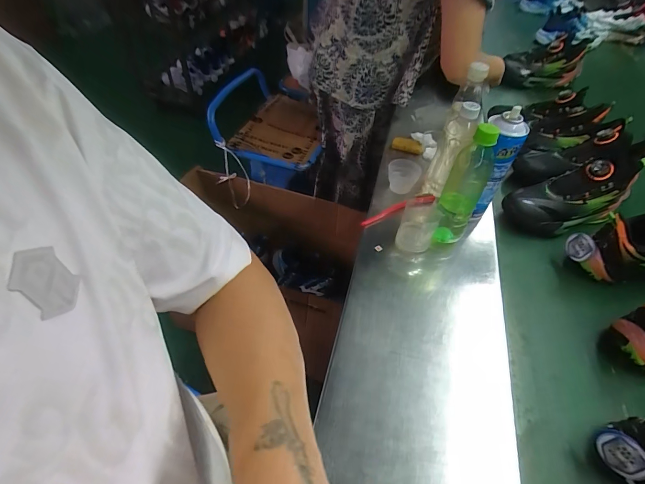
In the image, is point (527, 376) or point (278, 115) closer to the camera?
point (527, 376)

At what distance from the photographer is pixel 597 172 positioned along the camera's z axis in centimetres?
63.5

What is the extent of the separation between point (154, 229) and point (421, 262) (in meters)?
0.457

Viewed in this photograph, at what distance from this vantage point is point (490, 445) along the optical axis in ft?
1.357

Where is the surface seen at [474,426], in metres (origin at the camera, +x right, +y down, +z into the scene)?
(0.185, 0.225, 0.423)

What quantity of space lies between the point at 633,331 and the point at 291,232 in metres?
0.857

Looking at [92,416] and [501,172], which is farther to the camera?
[501,172]

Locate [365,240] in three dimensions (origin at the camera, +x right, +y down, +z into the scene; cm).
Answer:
(7.7, -0.2, 61.3)

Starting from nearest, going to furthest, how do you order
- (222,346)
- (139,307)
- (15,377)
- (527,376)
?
1. (15,377)
2. (139,307)
3. (222,346)
4. (527,376)

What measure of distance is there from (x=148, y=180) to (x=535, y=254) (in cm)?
66.6

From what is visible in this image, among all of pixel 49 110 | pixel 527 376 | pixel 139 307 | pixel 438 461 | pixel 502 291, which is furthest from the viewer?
pixel 502 291

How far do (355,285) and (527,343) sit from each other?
0.902 ft

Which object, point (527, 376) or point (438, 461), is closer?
point (438, 461)

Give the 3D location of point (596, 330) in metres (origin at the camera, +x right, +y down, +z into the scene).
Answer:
(0.438, 0.142, 0.554)

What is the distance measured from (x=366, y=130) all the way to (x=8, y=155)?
3.049 feet

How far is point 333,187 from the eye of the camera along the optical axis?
3.966ft

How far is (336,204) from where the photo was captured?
3.455 ft

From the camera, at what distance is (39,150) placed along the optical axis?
197 mm

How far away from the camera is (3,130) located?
185 mm

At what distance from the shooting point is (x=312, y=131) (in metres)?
1.179

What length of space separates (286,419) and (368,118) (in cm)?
91.4

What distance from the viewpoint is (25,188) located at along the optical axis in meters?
0.188

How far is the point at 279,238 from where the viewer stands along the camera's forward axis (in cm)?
114.6
